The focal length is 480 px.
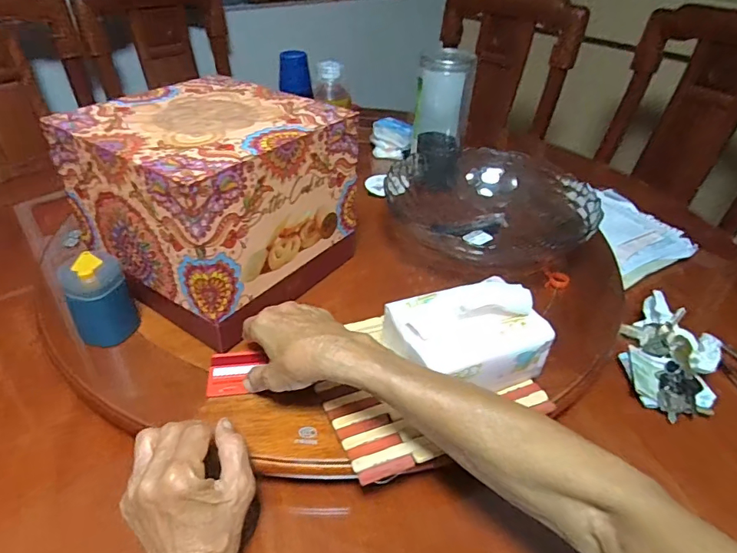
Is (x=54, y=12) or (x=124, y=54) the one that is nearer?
(x=54, y=12)

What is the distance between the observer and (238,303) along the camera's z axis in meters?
0.48

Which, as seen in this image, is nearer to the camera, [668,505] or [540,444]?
[668,505]

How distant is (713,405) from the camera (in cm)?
51.0

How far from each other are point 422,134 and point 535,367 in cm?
45.5

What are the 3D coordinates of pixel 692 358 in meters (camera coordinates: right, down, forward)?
(0.360, 0.091, 0.542)

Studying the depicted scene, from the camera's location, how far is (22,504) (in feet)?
1.30

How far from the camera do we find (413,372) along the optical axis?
35.5 centimetres

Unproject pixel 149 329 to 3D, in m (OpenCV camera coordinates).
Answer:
(-0.240, 0.058, 0.518)

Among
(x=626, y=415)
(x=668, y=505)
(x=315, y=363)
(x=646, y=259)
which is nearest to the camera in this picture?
(x=668, y=505)

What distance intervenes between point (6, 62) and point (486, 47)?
132.1 cm

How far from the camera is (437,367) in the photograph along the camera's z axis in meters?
0.41

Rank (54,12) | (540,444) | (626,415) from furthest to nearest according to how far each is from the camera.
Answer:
(54,12) > (626,415) > (540,444)

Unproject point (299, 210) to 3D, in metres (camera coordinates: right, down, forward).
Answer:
(-0.073, -0.071, 0.507)

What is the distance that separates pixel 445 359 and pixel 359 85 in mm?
1636

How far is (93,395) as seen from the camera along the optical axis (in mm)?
472

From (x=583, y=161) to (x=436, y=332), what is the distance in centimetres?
99.7

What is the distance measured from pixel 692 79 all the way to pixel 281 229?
1.29 metres

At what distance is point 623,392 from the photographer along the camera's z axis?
1.738 feet

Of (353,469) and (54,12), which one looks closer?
(353,469)

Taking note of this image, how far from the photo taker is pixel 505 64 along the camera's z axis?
1.47m

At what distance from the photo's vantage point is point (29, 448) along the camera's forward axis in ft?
1.42

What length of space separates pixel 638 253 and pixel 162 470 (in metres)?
0.70
